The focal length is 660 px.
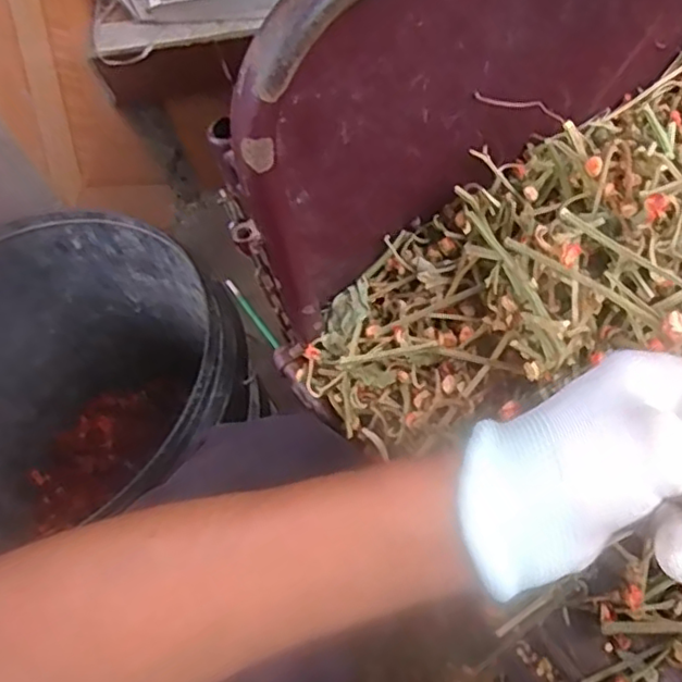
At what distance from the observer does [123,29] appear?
0.860 m

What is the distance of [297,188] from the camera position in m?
0.336

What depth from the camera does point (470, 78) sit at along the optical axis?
1.148 feet

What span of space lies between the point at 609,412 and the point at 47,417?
0.680 meters

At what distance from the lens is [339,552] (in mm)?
252

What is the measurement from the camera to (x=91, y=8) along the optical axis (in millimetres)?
872

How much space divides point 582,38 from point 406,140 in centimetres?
14.2

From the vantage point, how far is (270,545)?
0.260 metres

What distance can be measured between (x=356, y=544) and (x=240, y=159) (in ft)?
0.536

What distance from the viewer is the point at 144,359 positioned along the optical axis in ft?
2.559

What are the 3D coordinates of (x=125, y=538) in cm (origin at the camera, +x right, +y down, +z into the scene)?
(-8.3, 7.8, 28.1)

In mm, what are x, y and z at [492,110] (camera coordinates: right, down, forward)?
(91, -138, 381)

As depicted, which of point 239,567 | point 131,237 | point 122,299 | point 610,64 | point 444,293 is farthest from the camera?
point 122,299

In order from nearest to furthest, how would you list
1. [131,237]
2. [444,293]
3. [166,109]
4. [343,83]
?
[343,83], [444,293], [131,237], [166,109]

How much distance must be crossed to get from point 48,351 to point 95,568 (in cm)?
49.5

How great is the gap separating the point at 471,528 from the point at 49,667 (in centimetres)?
17.7

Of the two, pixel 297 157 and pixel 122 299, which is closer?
pixel 297 157

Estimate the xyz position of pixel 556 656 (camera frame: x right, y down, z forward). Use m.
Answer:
(0.106, 0.153, 0.319)

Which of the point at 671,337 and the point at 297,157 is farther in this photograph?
the point at 297,157

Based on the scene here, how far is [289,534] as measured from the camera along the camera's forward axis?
25.7cm

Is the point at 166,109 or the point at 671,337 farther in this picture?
the point at 166,109

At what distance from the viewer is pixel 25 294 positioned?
0.673 m

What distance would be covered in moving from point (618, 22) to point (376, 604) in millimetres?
380
